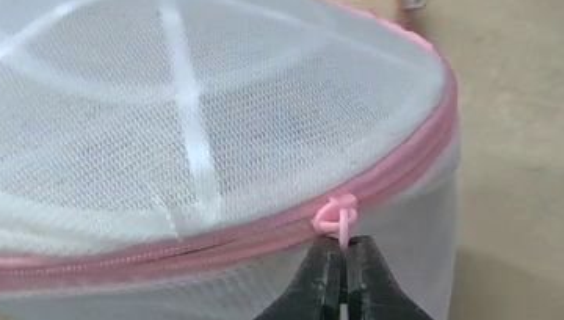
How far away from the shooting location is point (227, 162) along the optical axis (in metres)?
0.145

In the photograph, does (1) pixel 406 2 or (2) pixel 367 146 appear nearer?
(2) pixel 367 146

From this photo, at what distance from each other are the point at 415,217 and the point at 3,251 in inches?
3.51

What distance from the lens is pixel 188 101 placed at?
152 mm

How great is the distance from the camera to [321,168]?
14.5 centimetres

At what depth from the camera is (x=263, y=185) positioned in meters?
0.143

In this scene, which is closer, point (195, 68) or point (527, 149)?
point (195, 68)

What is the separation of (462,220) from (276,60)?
0.200m

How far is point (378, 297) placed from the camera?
103 mm

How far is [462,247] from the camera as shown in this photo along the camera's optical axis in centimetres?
32.6

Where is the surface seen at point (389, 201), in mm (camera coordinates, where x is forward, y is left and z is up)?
(148, -24, -9)

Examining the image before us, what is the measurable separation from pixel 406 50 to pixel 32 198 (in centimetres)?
9.2

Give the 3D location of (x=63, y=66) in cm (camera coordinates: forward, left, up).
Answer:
(15.8, 4.8, 2.1)

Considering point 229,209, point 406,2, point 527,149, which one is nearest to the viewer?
point 229,209

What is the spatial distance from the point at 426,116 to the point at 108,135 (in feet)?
0.229

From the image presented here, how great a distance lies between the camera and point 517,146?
327 millimetres

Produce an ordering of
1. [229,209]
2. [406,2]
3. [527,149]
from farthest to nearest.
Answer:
[406,2] > [527,149] > [229,209]

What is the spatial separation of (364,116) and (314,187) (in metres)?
0.021

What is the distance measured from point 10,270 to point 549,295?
0.233 m

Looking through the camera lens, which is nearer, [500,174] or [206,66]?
[206,66]

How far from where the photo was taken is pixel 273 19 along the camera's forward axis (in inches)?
6.72

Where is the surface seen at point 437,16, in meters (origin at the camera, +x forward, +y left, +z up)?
(0.384, -0.089, 0.082)

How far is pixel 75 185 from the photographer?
14.5 cm
